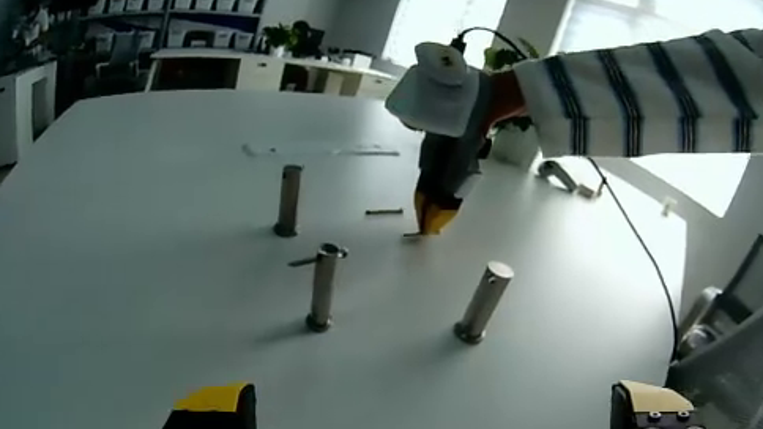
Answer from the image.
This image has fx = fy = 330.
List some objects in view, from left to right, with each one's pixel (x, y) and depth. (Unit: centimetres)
- white desk: [257, 71]; 229.5 cm
- green potted plant: [281, 38]; 257.3 cm
- metal cylinder: [286, 226]; 29.5 cm
- metal cylinder: [328, 256]; 19.1 cm
- metal cylinder: [497, 276]; 22.7 cm
- green potted plant: [514, 144]; 87.9 cm

